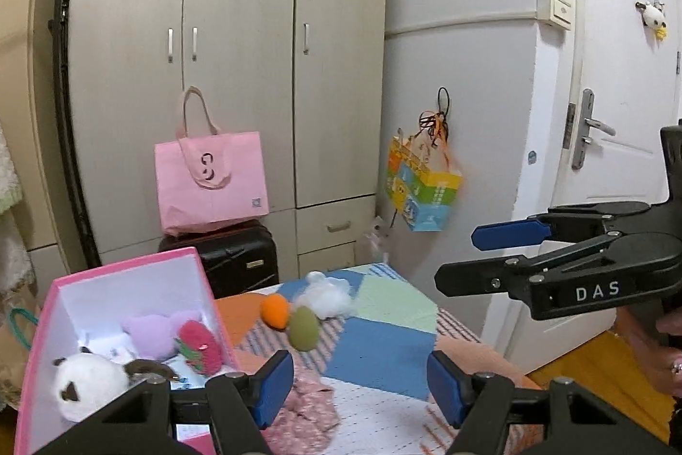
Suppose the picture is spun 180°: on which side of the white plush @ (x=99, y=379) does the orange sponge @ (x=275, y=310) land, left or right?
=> Left
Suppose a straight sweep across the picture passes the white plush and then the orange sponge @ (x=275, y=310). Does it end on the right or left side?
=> Right
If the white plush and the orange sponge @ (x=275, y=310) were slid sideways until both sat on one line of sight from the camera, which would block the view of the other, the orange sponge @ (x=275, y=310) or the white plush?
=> The white plush
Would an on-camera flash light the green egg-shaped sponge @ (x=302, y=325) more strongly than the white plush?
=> No
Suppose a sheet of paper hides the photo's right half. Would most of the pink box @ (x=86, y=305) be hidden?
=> No
